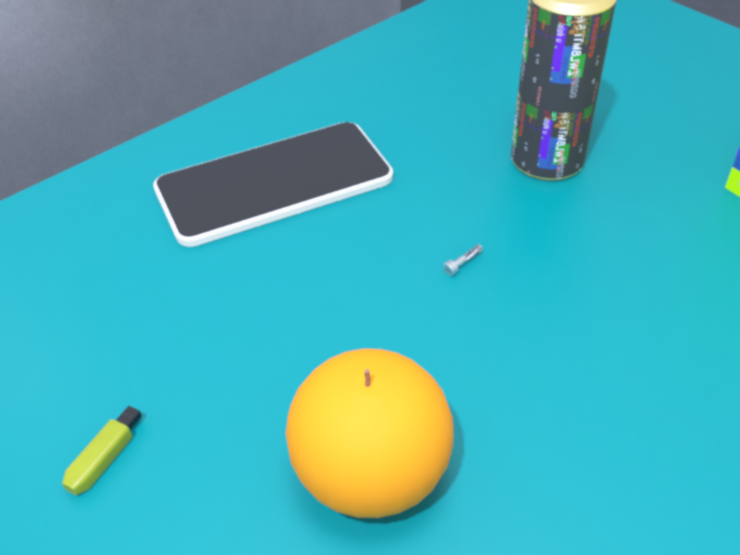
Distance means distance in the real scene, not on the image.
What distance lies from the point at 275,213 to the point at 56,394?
0.183 meters

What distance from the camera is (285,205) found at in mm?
575

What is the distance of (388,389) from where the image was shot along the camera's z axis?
1.257ft

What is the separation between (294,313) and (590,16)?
0.829 feet

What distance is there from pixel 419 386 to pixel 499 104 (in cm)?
34.3

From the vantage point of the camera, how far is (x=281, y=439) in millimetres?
453

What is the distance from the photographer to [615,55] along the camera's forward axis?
0.714m

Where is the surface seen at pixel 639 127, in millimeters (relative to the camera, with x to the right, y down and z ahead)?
(205, -114, 642)

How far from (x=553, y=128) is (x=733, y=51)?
0.837ft

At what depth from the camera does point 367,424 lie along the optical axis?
373 millimetres

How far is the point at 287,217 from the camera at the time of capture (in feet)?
1.900

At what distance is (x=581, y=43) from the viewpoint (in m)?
0.518

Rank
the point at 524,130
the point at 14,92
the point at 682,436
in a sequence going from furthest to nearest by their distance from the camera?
the point at 14,92
the point at 524,130
the point at 682,436

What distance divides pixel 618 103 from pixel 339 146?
0.226 m

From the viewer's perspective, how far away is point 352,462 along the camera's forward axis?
37.2cm

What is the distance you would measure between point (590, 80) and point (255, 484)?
325 mm

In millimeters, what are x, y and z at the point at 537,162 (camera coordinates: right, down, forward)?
(117, -80, 587)

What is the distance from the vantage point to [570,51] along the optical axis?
52.2 cm

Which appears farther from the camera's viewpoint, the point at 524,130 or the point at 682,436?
the point at 524,130

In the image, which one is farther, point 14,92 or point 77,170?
point 14,92

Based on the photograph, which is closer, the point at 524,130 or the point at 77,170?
the point at 524,130

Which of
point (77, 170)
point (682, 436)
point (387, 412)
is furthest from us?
point (77, 170)

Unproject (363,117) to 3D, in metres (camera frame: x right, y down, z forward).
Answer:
(-0.005, -0.125, 0.659)
